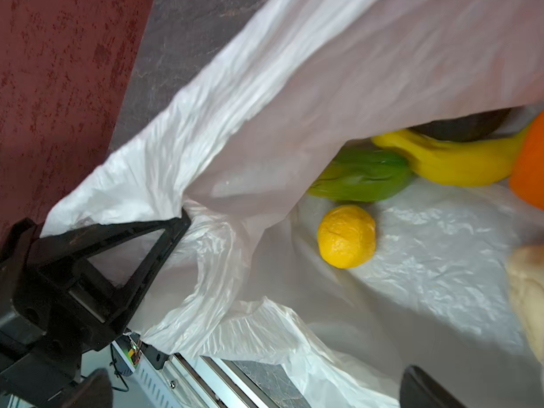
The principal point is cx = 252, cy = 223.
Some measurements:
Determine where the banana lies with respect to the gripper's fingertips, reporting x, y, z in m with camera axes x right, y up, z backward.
[0.158, 0.091, -0.139]
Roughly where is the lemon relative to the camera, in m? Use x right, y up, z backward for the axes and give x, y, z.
[0.083, -0.015, -0.262]
